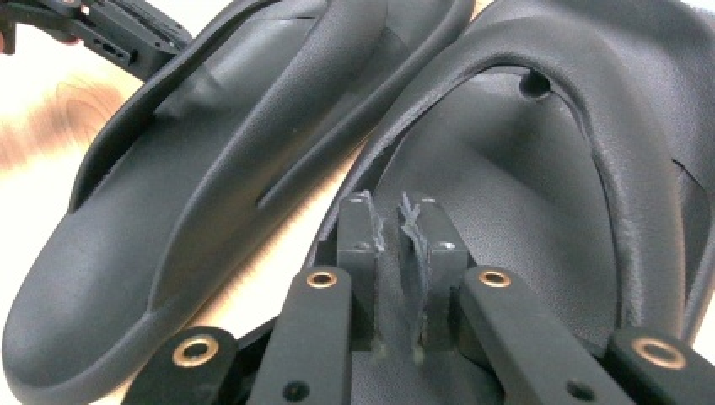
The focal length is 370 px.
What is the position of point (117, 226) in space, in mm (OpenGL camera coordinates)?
(-111, -12, -169)

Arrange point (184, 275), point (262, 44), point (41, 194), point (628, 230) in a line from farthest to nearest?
1. point (41, 194)
2. point (262, 44)
3. point (184, 275)
4. point (628, 230)

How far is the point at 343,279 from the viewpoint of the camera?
72 mm

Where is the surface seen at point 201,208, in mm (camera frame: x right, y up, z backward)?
(-56, -2, -132)

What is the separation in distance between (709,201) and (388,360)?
0.109 meters

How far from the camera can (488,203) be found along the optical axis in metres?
0.146

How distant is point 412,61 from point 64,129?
249mm

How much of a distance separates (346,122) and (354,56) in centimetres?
3.0

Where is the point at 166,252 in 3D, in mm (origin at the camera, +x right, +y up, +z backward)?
(-70, -19, -135)

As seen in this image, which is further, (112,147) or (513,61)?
(112,147)

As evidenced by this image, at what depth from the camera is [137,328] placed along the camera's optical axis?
148 mm

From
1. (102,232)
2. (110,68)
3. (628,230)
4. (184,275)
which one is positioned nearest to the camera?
(628,230)

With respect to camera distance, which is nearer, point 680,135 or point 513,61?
point 513,61

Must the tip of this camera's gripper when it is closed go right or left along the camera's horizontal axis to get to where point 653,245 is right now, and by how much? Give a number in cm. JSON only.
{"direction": "right", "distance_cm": 5.9}

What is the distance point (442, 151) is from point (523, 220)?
4.9 cm

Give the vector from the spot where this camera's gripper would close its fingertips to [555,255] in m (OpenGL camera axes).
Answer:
(0.057, -0.011, -0.008)

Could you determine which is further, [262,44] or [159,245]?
[262,44]

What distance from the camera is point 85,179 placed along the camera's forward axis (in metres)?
0.178

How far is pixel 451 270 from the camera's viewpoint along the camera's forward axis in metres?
0.079

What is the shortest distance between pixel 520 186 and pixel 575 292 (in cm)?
4.7

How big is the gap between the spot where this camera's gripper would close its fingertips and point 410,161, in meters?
0.064

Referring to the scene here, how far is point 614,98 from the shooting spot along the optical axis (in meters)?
0.085

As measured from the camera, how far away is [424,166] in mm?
166

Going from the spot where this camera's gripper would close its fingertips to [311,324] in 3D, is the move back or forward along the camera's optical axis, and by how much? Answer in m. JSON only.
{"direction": "back", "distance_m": 0.053}

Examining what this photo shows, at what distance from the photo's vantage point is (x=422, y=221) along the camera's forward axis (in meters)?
0.090

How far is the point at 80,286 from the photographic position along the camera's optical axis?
162 millimetres

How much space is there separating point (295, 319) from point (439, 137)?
0.128 metres
